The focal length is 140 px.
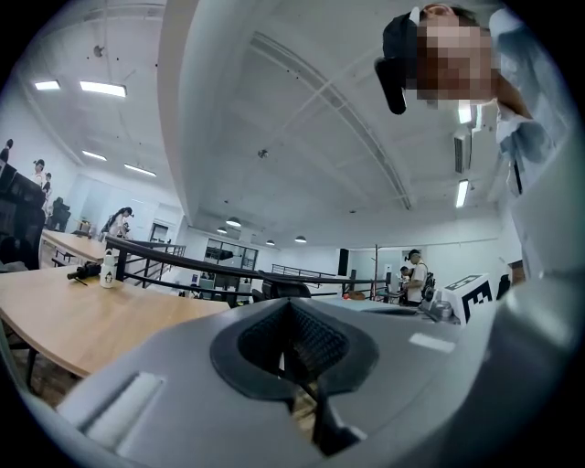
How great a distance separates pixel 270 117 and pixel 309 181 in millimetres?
2070

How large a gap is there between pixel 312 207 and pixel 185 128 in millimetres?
4600

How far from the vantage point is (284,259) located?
19.993 feet

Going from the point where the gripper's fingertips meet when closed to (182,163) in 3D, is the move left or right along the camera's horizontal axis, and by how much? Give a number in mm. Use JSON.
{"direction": "left", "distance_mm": 1595}

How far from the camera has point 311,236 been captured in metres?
5.95

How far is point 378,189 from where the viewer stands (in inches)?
140.59

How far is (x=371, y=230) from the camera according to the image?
15.465 feet

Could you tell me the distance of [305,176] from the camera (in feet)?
12.16

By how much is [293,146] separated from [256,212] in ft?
12.01

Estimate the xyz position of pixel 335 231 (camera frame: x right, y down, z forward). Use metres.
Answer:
(1.950, 0.054, 5.443)

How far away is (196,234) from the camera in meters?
5.53

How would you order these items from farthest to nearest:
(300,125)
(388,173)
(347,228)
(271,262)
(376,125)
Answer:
(271,262), (347,228), (388,173), (300,125), (376,125)

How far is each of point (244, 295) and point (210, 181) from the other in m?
4.37

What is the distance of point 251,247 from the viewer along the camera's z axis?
6.15 metres

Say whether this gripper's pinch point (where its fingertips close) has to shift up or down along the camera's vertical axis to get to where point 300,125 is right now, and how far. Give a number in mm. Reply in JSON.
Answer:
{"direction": "up", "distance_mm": 2093}

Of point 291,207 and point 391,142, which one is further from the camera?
point 291,207

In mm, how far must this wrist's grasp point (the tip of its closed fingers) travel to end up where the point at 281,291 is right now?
600

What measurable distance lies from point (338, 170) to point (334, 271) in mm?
3852

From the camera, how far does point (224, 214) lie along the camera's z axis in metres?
6.11

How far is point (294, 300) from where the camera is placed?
0.328 feet

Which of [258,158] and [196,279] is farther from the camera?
[196,279]

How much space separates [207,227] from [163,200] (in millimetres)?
2197

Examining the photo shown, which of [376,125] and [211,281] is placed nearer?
[376,125]

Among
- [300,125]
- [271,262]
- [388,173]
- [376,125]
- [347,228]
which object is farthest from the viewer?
[271,262]

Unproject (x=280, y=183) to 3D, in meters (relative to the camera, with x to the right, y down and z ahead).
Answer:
(-0.251, -1.460, 4.111)

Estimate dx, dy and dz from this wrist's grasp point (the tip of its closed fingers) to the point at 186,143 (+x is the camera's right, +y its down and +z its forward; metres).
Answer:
(-1.384, -1.243, 1.314)

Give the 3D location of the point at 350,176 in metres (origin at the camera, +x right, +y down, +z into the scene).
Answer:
(1.678, -1.446, 3.380)
